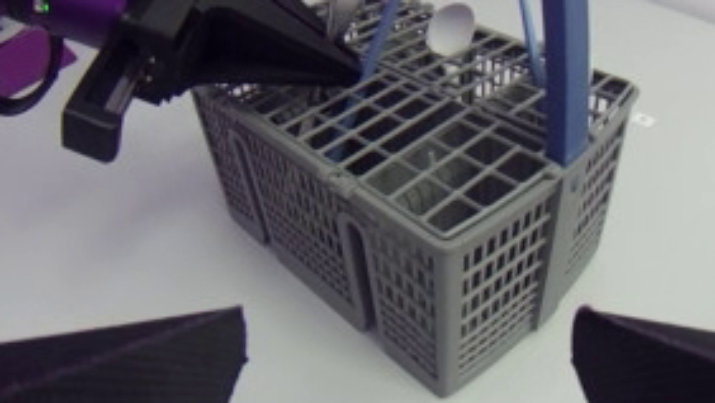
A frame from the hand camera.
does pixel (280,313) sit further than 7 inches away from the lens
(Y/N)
Y
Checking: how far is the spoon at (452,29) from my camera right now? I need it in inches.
11.7
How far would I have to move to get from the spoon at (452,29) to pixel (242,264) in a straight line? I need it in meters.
0.197
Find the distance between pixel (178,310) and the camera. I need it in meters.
0.345
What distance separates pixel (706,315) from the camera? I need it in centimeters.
28.8
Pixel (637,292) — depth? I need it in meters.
0.311
